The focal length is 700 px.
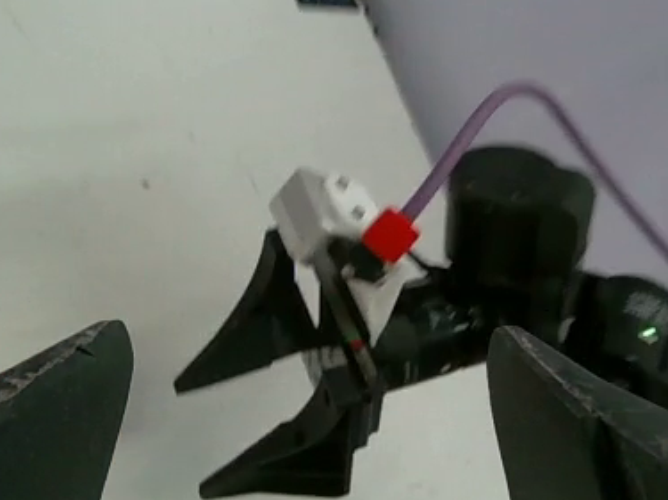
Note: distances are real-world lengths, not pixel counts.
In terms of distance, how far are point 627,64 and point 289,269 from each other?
0.530m

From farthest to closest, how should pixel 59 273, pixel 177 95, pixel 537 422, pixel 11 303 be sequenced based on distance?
pixel 177 95, pixel 59 273, pixel 11 303, pixel 537 422

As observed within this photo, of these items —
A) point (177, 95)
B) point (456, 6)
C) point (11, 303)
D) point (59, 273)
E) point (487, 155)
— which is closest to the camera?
point (487, 155)

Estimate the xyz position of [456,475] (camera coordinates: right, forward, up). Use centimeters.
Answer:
(12.5, 70.4, -22.9)

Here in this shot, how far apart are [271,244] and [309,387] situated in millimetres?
281

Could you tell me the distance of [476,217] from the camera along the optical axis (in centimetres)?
33.7

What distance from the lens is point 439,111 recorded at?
0.899 metres

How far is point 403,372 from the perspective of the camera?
1.191 ft

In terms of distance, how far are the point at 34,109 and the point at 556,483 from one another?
21.03 inches

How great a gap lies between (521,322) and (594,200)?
0.243ft

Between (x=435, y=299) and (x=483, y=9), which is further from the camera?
(x=483, y=9)

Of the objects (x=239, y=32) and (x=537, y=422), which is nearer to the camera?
(x=537, y=422)

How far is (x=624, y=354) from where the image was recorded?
1.113 feet

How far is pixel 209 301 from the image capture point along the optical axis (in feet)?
1.925

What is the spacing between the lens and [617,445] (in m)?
0.082

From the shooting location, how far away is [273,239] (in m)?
0.372

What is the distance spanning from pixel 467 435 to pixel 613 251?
0.870 feet

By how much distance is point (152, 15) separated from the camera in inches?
25.79

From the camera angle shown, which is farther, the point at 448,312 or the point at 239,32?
the point at 239,32

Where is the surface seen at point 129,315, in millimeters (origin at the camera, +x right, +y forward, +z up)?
(-157, 536, -51)

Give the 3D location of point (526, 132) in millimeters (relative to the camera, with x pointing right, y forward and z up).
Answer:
(227, 827, 138)

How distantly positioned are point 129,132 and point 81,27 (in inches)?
3.95

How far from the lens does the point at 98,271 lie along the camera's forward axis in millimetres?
532
